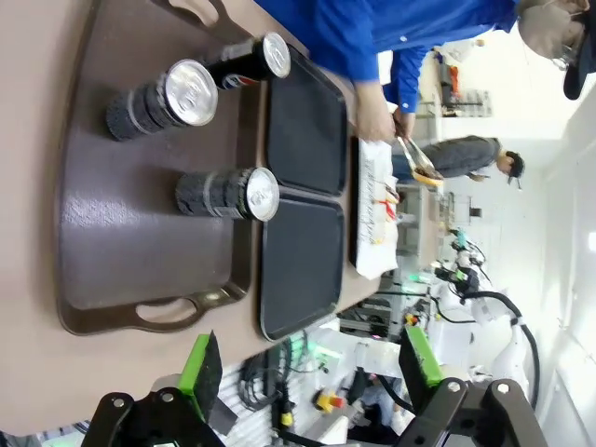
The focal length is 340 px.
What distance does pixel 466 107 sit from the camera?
3951 mm

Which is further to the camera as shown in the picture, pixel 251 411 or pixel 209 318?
pixel 251 411

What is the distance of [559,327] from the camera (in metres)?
2.927

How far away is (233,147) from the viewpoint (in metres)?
0.467

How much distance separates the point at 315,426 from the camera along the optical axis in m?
1.119

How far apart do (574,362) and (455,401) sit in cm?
377.9

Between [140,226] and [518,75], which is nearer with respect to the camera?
[140,226]

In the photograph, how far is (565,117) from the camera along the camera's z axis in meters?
3.131

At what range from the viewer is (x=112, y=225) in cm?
30.9

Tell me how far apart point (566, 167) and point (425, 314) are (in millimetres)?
2553

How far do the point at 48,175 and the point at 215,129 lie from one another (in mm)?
236

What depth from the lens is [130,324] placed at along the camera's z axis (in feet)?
1.010

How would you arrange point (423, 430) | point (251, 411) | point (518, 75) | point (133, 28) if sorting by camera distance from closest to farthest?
point (423, 430), point (133, 28), point (251, 411), point (518, 75)

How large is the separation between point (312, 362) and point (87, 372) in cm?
85.4

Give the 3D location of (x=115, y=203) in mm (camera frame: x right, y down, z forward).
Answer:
(-186, -25, 311)

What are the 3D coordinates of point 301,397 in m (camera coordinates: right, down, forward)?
(0.011, 0.551, 1.008)

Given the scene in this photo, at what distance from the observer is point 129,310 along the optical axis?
322 millimetres

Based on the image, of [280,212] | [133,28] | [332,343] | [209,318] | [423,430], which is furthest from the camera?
[332,343]

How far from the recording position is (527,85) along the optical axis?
3.443 m

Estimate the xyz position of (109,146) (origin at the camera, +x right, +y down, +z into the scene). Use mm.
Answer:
(-191, -82, 299)

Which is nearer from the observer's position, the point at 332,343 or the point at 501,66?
the point at 332,343

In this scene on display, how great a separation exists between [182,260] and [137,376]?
0.499ft

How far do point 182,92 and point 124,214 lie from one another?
0.154 metres
